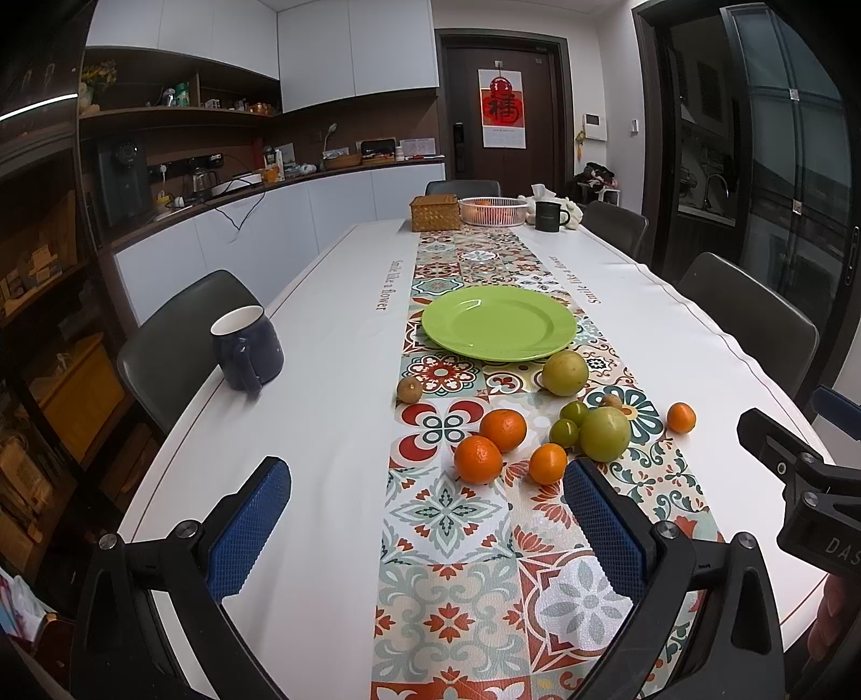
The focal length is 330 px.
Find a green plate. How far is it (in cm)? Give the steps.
Location: (494, 324)
Endpoints: (421, 320), (576, 327)
Size in the image = √((576 − 421)² + (327 − 320)²) = 155 px
Real size ≈ 21.8 cm
Distance from the camera = focal length × real size / size in the image = 330 × 21.8 / 155 = 46.4 cm
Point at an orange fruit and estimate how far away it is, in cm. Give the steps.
Location: (503, 426)
Endpoints: (487, 413), (521, 442)
Size in the image = √((521 − 487)² + (442 − 413)²) = 45 px
Real size ≈ 3.9 cm
Distance from the camera = focal length × real size / size in the image = 330 × 3.9 / 45 = 28.6 cm
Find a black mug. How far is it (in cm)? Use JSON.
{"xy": [246, 346], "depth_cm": 35.8}
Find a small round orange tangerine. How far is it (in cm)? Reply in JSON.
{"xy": [548, 462], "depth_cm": 24.3}
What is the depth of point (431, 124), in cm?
185.4
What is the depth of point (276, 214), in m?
1.468
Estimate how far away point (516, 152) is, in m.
2.092
